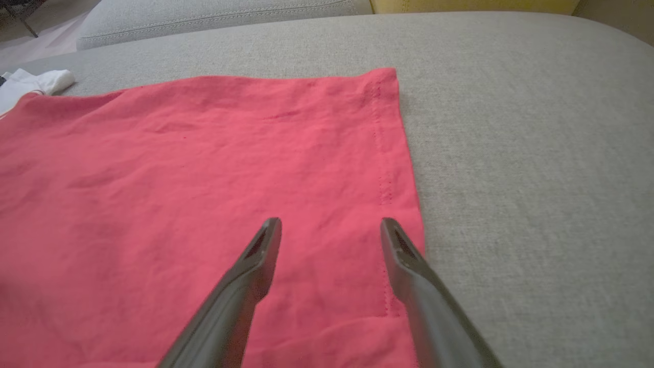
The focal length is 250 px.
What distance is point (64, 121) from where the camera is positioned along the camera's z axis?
174mm

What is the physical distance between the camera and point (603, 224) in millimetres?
121

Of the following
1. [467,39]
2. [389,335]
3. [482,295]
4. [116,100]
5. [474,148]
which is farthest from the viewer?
[467,39]

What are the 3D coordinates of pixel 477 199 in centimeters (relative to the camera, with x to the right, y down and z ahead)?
(7.8, -0.3, 13.1)

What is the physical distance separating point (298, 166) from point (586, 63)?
0.261 m

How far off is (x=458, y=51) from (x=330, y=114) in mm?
139

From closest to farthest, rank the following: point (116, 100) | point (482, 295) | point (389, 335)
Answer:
point (389, 335) → point (482, 295) → point (116, 100)

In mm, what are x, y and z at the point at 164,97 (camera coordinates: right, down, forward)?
(-112, -74, 170)

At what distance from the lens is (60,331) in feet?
0.324

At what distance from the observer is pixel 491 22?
254 millimetres

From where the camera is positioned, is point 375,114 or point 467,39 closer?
point 375,114

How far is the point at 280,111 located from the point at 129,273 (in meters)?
0.120

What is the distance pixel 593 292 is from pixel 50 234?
25.6 centimetres

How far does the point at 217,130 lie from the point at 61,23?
7.364ft

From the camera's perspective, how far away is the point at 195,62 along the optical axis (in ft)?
0.726

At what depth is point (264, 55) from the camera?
0.219 m

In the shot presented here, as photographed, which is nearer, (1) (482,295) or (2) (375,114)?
(1) (482,295)

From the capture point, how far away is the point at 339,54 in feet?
0.695

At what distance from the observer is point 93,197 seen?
0.433 feet

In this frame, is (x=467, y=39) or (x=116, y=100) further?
(x=467, y=39)

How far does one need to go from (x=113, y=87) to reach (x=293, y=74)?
0.512 feet

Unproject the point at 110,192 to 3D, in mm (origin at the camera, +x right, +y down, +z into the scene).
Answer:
(-118, -6, 134)

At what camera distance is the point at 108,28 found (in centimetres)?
41.2
